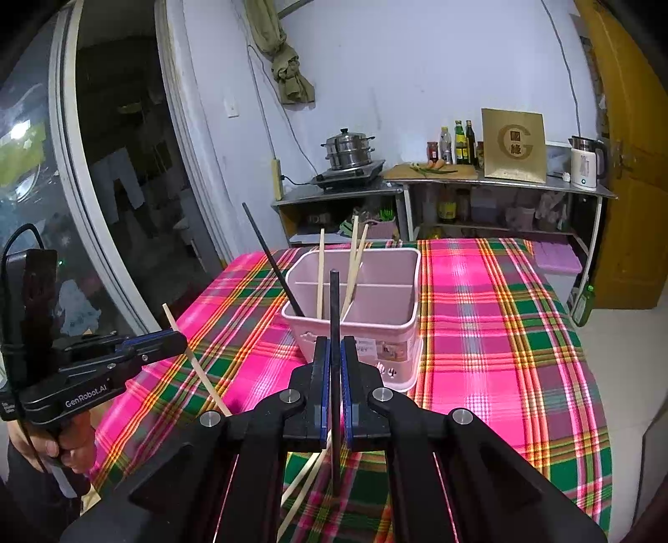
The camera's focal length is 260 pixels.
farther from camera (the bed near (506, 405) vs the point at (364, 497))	Not found
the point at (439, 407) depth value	24.5 centimetres
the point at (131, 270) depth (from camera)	224.0 centimetres
